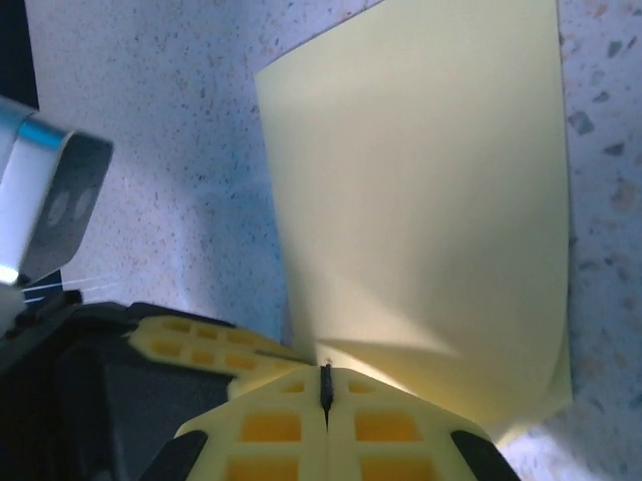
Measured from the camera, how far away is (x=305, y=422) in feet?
0.219

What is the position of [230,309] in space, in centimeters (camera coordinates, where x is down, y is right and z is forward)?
(3.1, -4.4, 18.8)

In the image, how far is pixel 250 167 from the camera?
15.8 cm

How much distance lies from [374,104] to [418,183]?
2.6 centimetres

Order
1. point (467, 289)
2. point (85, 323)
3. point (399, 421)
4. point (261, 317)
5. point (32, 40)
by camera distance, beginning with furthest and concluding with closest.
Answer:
1. point (32, 40)
2. point (261, 317)
3. point (85, 323)
4. point (467, 289)
5. point (399, 421)

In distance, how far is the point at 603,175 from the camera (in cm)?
7.1

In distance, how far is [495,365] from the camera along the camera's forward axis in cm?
9.2

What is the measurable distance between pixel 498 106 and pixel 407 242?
39mm

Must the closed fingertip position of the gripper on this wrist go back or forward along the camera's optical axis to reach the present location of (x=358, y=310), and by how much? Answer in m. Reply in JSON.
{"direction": "forward", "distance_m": 0.030}

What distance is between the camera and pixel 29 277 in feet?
0.344

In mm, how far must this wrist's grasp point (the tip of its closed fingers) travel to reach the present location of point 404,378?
31

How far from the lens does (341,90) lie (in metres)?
0.116

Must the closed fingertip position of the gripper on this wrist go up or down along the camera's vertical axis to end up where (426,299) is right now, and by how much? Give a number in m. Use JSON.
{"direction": "up", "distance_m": 0.020}

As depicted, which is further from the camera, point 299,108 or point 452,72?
point 299,108

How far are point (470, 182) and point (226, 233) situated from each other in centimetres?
11.9

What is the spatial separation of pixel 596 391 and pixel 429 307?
3.9 centimetres

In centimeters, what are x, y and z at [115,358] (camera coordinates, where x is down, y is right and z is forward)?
(3.1, -5.6, 10.6)

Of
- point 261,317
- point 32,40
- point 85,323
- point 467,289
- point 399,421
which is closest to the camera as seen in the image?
point 399,421

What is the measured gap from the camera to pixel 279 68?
0.445 feet

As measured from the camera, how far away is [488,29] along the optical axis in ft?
0.272

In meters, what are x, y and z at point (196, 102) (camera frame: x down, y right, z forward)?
(-0.067, -0.060, 0.184)

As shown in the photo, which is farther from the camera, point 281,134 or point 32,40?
point 32,40

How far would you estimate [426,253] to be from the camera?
0.335 ft

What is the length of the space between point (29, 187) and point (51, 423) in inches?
2.51

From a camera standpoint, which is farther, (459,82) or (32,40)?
(32,40)

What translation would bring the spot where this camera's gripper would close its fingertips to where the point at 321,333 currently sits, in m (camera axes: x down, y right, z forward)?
(-0.003, -0.002, 0.046)

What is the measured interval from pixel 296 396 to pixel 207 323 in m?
0.084
